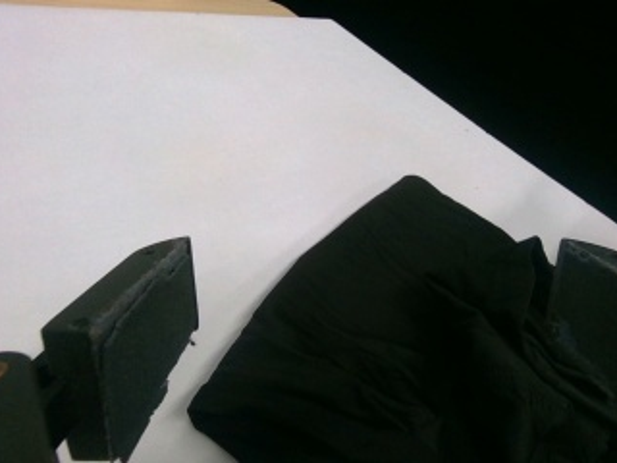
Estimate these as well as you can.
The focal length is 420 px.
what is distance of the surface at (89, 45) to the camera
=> Roughly 11.9 inches.
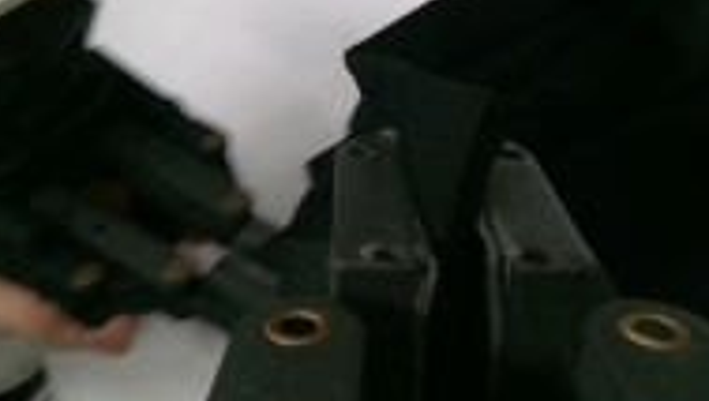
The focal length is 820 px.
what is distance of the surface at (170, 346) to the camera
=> Roughly 11.5 inches.
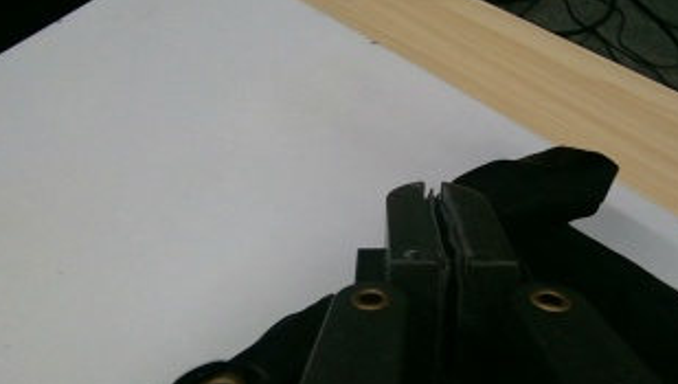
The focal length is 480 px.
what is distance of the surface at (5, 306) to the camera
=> Roughly 9.7 inches.
